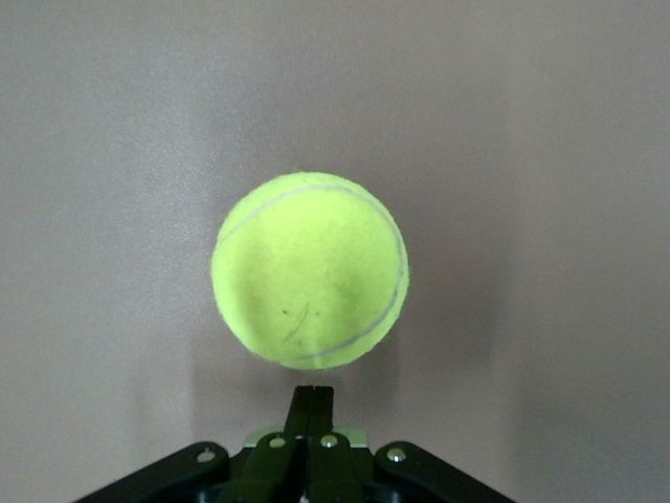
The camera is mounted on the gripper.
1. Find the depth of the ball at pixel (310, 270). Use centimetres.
11.3
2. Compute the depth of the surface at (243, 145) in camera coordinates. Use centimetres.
16.0
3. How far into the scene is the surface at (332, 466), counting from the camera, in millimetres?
103
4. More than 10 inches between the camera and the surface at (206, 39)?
No.
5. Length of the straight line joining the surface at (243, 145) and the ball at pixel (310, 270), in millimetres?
74
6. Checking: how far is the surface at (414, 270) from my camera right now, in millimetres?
171
